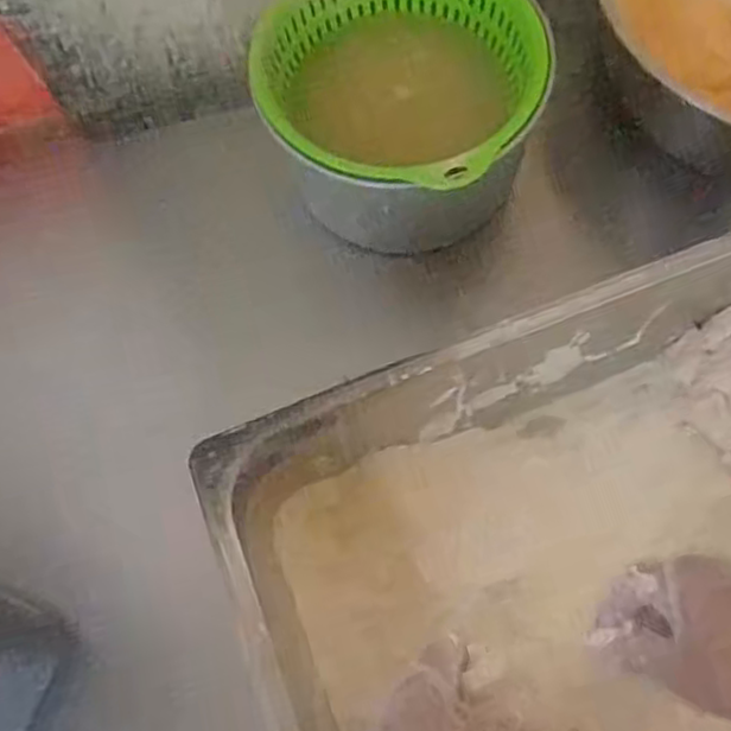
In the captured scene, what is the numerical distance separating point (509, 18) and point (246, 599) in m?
0.490

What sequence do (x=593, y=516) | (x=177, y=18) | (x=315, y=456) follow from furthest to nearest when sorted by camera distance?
(x=177, y=18) > (x=593, y=516) > (x=315, y=456)

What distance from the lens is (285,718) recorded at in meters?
0.470

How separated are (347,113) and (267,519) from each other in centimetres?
34.1

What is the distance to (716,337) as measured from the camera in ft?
2.121

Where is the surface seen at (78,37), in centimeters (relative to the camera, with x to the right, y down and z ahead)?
(-25.1, -28.8, 72.4)

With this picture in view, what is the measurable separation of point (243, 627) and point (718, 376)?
41.1 centimetres

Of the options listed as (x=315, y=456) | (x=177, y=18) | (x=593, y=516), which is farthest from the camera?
(x=177, y=18)

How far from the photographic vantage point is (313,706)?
0.573m

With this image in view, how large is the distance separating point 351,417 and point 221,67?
406 mm

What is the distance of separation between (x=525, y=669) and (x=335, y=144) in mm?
432

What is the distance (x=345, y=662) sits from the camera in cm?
59.2

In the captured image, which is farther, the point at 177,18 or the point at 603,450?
the point at 177,18

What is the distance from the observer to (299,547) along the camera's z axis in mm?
616

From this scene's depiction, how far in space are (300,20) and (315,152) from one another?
0.475 feet

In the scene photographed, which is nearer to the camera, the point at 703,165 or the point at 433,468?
the point at 433,468

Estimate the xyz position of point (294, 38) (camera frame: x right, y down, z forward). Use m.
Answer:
(-0.059, -0.272, 0.677)

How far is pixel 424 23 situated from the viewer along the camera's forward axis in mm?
692

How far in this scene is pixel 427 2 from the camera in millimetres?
689

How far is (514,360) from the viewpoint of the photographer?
60.2cm

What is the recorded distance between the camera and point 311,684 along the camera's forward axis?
0.579 metres

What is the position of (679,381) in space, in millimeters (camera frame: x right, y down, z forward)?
(255, 13, 659)
